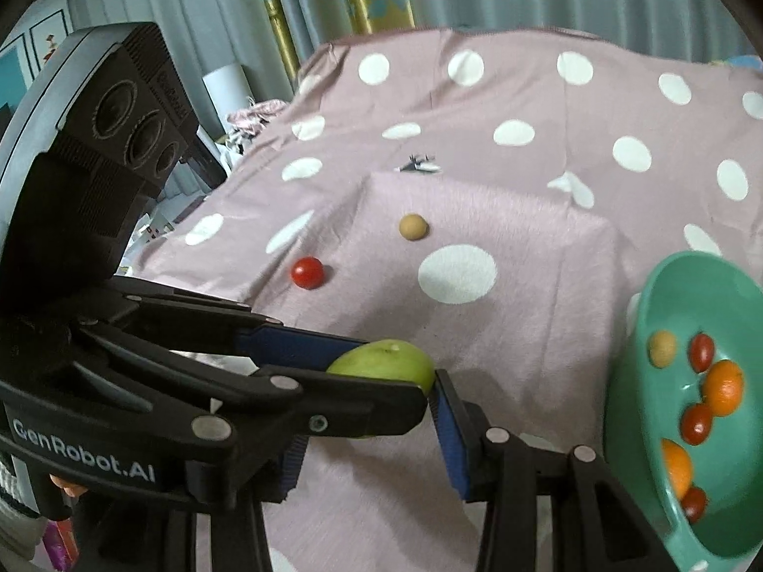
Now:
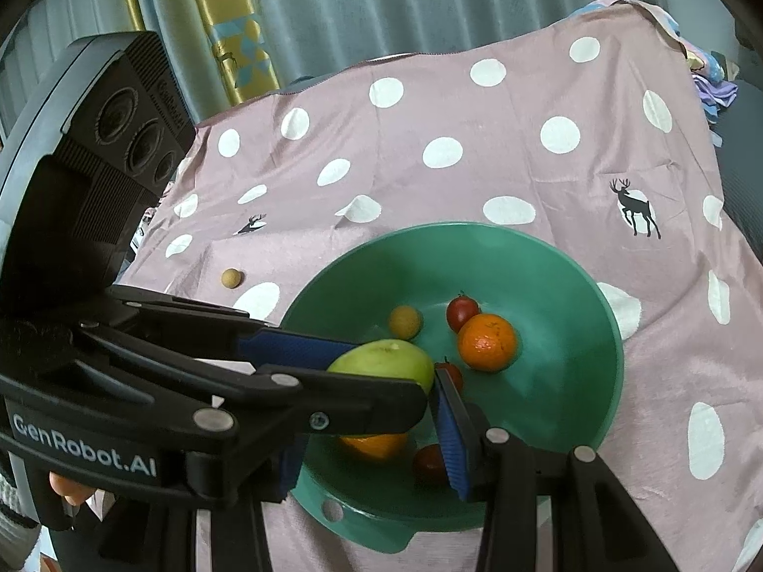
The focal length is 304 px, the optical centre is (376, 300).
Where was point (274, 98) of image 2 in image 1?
[443, 33]
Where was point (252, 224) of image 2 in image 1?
[418, 164]
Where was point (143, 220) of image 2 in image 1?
[243, 137]
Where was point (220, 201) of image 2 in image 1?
[355, 130]
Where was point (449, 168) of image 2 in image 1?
[639, 173]
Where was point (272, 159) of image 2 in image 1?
[431, 98]
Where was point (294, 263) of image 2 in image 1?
[509, 231]
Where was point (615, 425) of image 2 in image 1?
out of view
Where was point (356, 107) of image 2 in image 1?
[540, 72]
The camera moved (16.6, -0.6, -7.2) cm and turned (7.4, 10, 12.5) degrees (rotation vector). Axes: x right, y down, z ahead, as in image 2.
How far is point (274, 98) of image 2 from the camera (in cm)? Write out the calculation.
Match in image 1: (443, 33)
Lens distortion: too large to triangulate
Depth by eye ≈ 52.4 cm
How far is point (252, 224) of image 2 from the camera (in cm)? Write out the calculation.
Match in image 1: (418, 164)
Lens distortion: too large to triangulate
Depth by eye ≈ 48.7 cm
